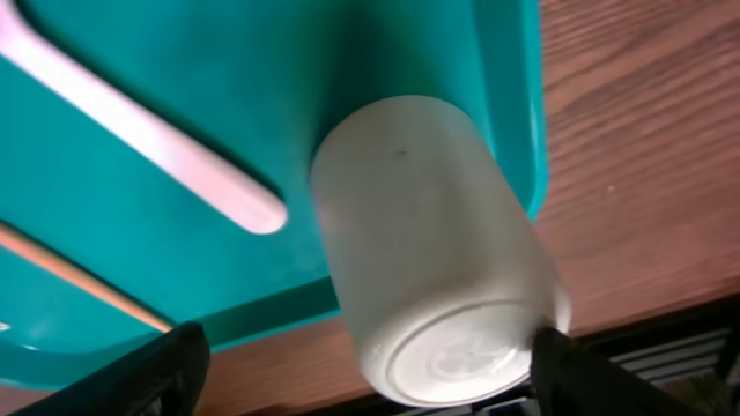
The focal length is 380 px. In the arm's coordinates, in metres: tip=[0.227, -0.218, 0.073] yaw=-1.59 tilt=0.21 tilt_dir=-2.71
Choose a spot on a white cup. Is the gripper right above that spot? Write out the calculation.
White cup: at (448, 287)
Going straight down, the gripper lands at: (367, 341)
Offset right in the image ≈ 0.019 m
Offset up in the image ≈ 0.017 m
Image right, in the arm's axes = (cos(yaw), sin(yaw)) = (cos(-1.59), sin(-1.59)) = (-0.019, -1.000)
Image up, in the arm's axes = (-sin(yaw), cos(yaw)) = (1.000, -0.019)
Move = offset right · image right + offset up · image up = 0.019 · (-0.019, -1.000) + 0.017 · (1.000, -0.019) = (0.017, -0.019) m
New position = tip + move = (0.227, -0.218) + (0.017, -0.019) = (0.244, -0.237) m
Length of the move = √(0.017² + (-0.019)²) = 0.025 m
Lined up (within 0.02 m)? 0.025 ≥ 0.02, so no
